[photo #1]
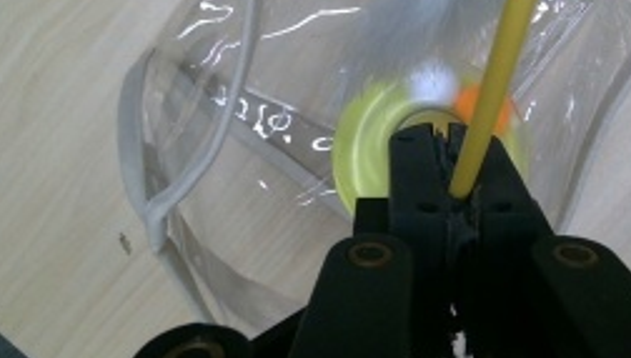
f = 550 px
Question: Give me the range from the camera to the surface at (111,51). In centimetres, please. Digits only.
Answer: 37.5

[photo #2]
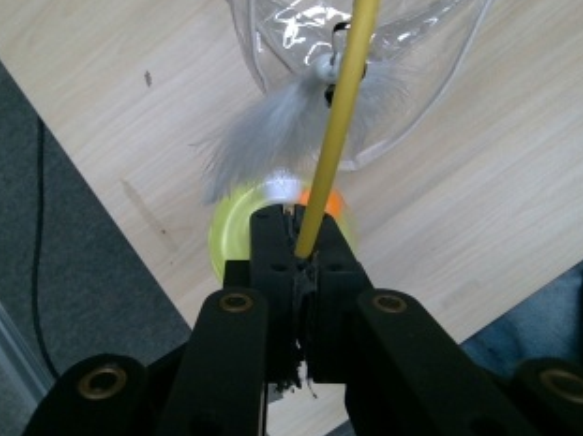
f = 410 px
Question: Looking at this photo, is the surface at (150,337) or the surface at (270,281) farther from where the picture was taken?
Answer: surface at (150,337)

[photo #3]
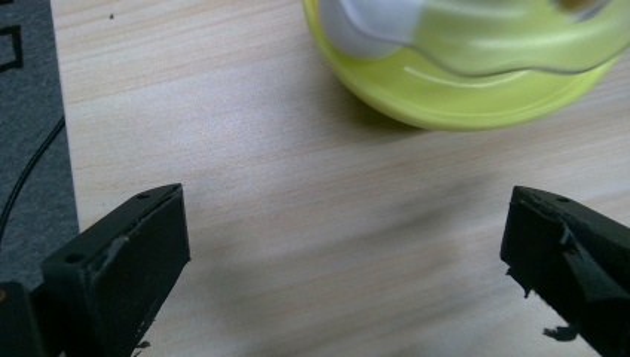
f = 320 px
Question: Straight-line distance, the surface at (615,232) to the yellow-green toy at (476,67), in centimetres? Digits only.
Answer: 4.3

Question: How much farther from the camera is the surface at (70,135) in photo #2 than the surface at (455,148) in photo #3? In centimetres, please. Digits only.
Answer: 27.1

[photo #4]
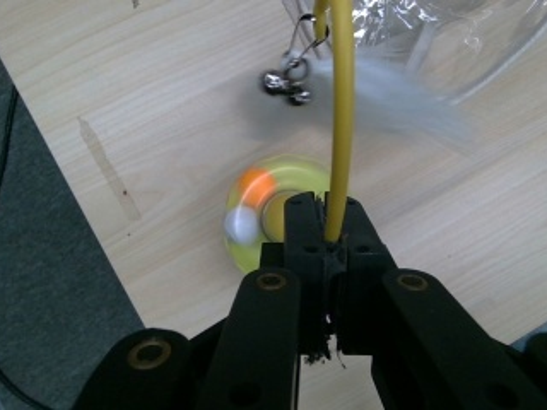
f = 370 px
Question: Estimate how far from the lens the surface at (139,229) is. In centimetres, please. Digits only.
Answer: 28.7

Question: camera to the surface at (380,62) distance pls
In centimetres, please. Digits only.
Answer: 29.2

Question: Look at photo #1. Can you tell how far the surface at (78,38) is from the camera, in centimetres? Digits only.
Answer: 37.8

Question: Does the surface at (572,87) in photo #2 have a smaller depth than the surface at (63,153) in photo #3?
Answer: yep

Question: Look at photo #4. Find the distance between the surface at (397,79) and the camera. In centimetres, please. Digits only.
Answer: 29.3

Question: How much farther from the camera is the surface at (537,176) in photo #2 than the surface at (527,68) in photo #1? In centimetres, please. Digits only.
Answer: 6.8

